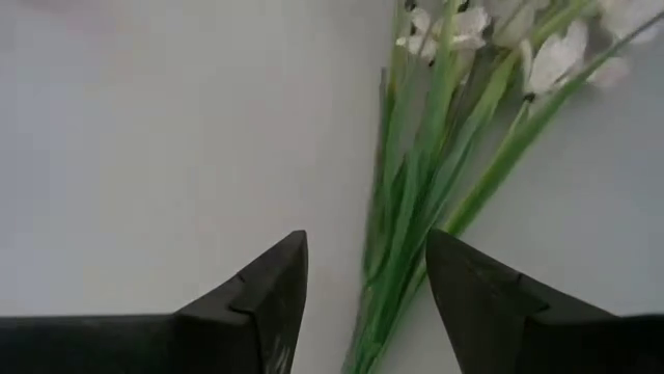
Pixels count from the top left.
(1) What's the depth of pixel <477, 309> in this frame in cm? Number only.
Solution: 7.4
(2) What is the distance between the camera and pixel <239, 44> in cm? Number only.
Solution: 19.2
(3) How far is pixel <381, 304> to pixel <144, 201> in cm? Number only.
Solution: 14.3
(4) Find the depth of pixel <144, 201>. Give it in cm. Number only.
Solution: 19.1
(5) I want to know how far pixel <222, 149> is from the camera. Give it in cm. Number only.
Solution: 18.2
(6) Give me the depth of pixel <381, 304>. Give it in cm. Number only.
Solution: 13.8
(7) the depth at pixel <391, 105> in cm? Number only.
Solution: 15.5
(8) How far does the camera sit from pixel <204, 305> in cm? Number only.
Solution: 6.1
